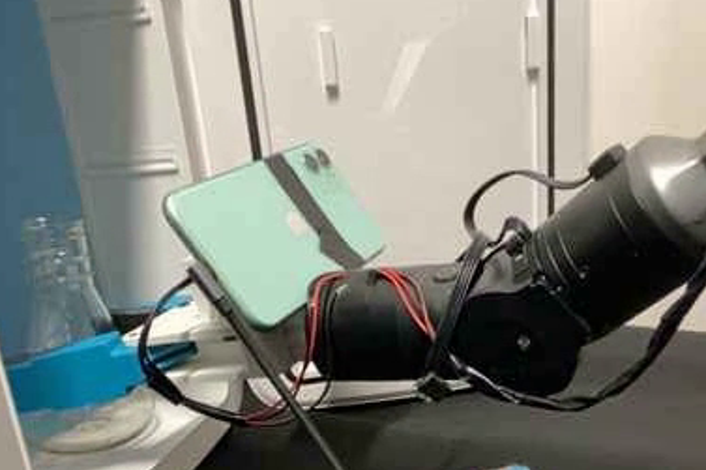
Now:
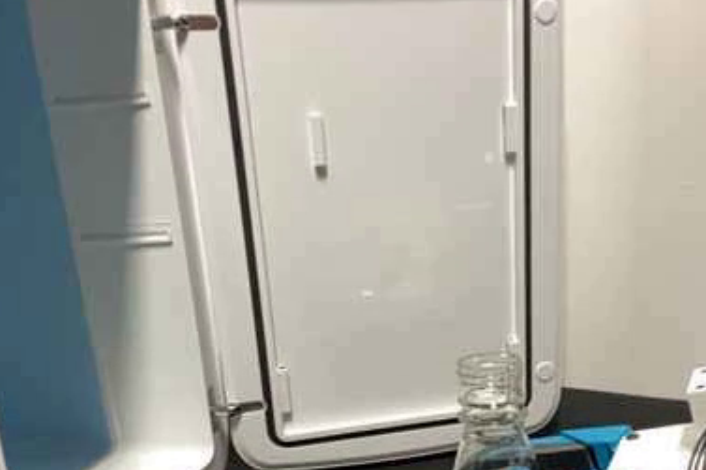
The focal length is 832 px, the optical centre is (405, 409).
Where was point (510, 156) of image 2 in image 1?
[532, 71]
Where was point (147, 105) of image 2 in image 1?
[147, 21]
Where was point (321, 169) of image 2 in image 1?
[332, 89]
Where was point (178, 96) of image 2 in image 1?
[180, 11]
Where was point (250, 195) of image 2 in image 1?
[258, 119]
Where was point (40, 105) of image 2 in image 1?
[35, 24]
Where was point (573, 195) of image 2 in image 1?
[598, 118]
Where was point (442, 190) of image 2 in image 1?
[461, 110]
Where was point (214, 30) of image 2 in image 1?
out of view
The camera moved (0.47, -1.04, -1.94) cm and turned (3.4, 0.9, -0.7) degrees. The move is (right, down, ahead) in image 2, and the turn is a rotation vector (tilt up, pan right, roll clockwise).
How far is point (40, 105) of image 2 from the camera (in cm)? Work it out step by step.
Same point in image 1: (35, 24)
Lens distortion: too large to triangulate
Depth by eye ≈ 54.7 cm
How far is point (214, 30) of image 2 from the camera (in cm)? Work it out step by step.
Same point in image 1: out of view, so can't triangulate
Depth by eye ≈ 54.1 cm
